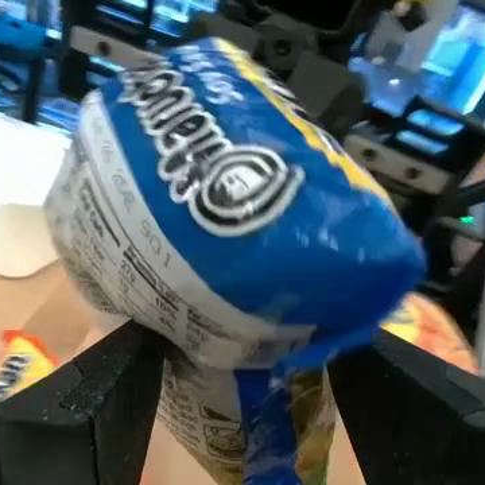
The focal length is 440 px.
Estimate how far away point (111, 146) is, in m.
0.086
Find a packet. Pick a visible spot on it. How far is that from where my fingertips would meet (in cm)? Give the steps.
Where the fingertips would meet: pixel (242, 323), depth: about 11.0 cm
Packet: pixel (235, 241), depth: about 7.0 cm
Forward = object depth - fingertip depth = 7.0 - 11.0 = -4.0 cm
Right of the fingertips: about -0.5 cm
Down from the fingertips: about -2.0 cm
Total distance = sqrt(forward^2 + right^2 + down^2) = sqrt((-4.0)^2 + (-0.5)^2 + (-2.0)^2) = 4.5 cm
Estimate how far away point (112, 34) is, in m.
0.188
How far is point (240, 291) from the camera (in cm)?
7.0
